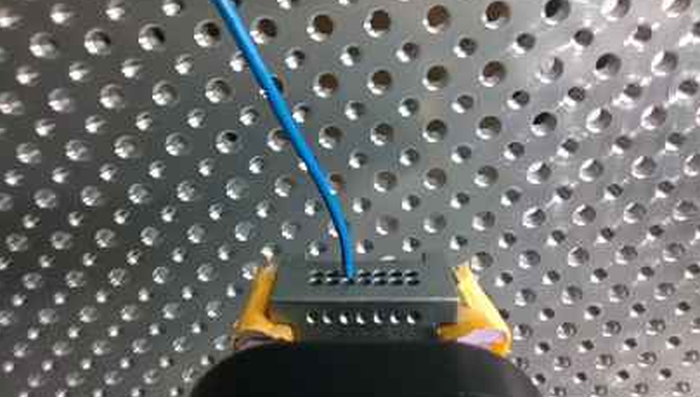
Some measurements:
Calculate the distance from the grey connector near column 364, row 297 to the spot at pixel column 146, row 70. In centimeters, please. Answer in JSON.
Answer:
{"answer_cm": 13.1}
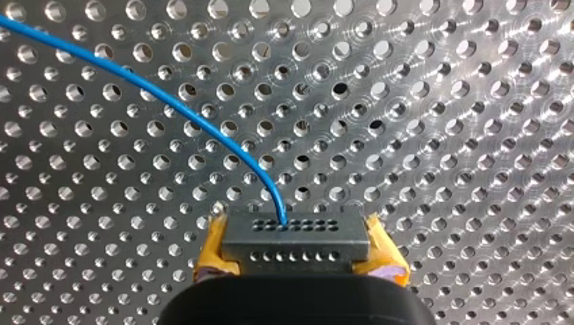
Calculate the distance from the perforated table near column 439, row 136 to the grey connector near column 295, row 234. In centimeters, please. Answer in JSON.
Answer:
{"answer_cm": 13.5}
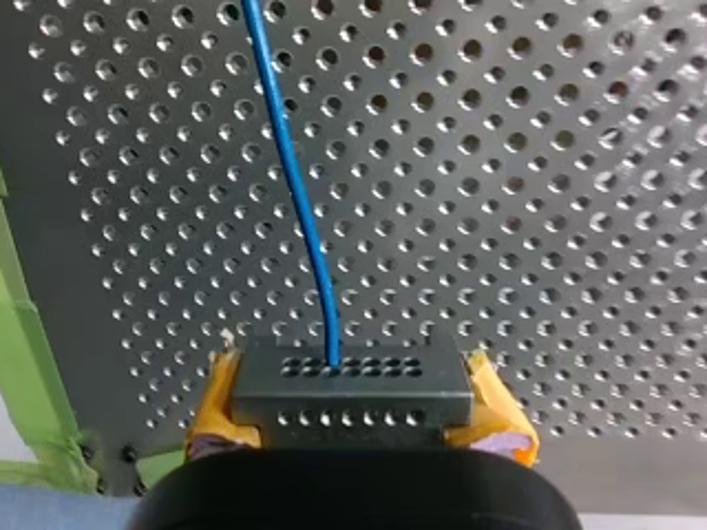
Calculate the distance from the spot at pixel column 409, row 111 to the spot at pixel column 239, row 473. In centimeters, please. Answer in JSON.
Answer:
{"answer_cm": 24.0}
